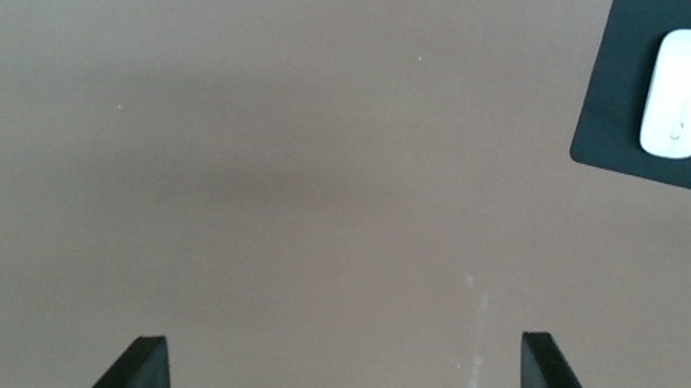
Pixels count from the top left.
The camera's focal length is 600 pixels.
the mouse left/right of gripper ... right
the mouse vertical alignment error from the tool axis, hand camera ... 76mm up
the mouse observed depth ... 503mm
